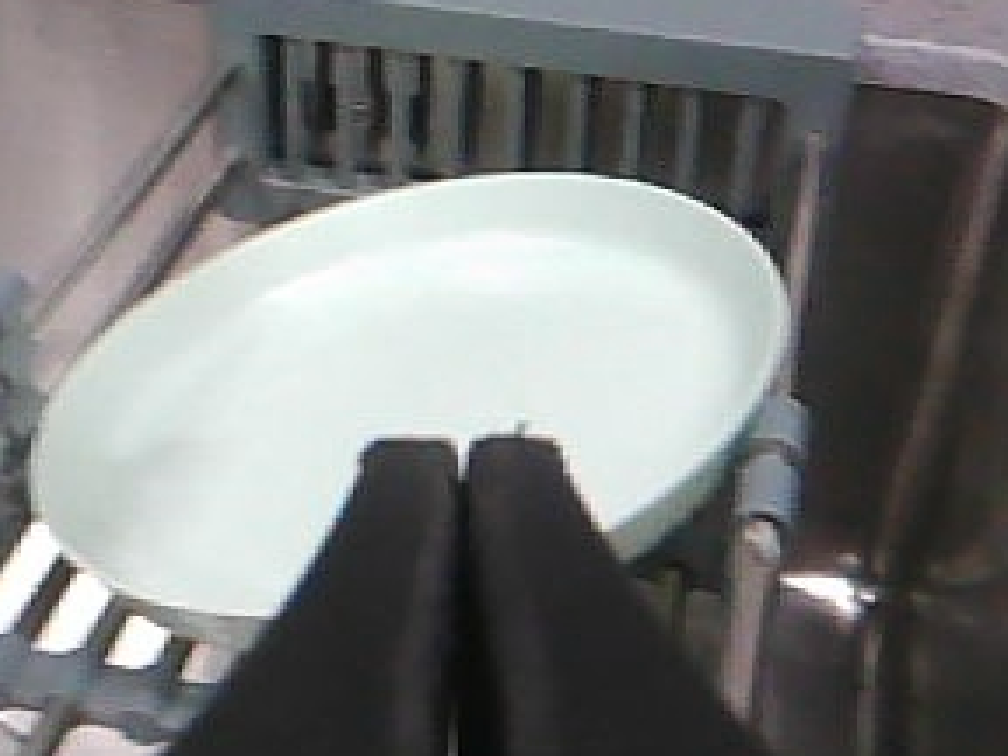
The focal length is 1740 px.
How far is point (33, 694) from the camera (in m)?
0.383
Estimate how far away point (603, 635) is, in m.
0.090
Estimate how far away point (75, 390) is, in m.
0.431
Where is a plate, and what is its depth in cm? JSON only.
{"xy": [603, 316], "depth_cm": 45.5}
